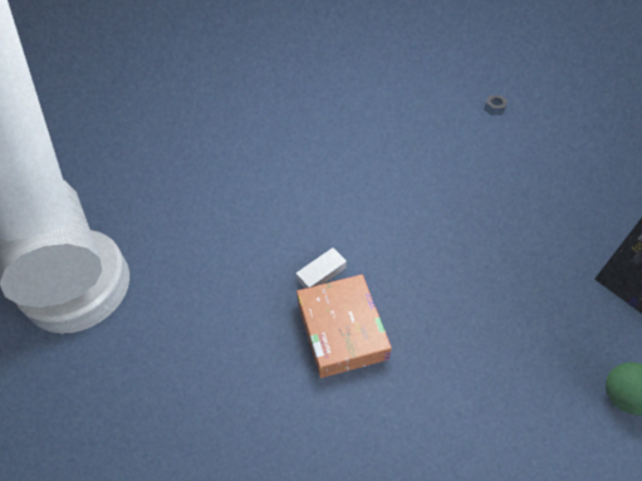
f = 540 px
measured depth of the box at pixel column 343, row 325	0.531 m
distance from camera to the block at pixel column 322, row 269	0.587 m
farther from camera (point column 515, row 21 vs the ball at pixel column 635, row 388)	point column 515, row 21
